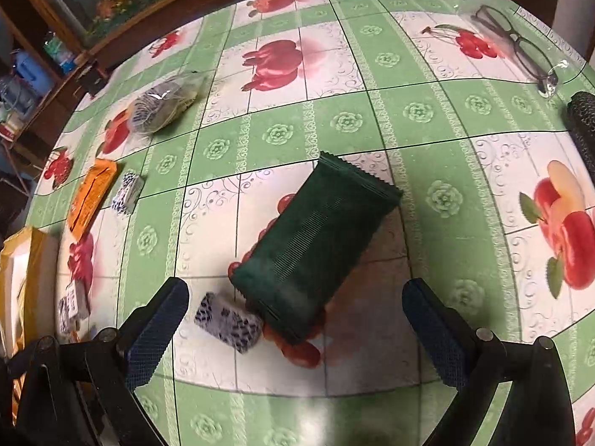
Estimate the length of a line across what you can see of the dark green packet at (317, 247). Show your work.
Actual size ~ 4.6 cm
Edge pixels: (277, 219), (350, 270)
Size in the image = sqrt((350 - 277)**2 + (270 - 219)**2) = 89 px
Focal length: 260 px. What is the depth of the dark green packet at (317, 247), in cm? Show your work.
Distance = focal length * actual size / size in the image = 260 * 4.6 / 89 = 13.4 cm
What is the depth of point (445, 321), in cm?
7.1
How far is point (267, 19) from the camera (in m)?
0.28
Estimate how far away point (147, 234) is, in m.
0.17
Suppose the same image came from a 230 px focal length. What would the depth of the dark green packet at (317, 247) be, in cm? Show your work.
Distance = focal length * actual size / size in the image = 230 * 4.6 / 89 = 11.9 cm
